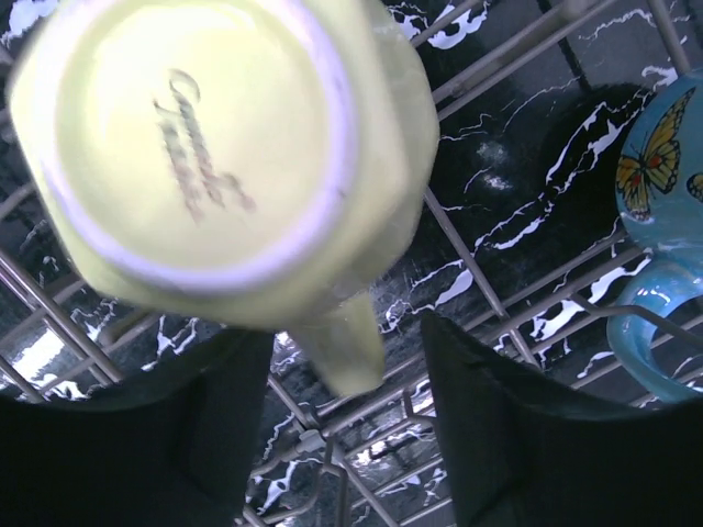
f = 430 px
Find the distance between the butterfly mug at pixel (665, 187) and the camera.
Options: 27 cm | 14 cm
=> 14 cm
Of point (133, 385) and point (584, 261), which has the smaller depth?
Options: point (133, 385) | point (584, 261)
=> point (133, 385)
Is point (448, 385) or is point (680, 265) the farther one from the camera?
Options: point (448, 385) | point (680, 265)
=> point (680, 265)
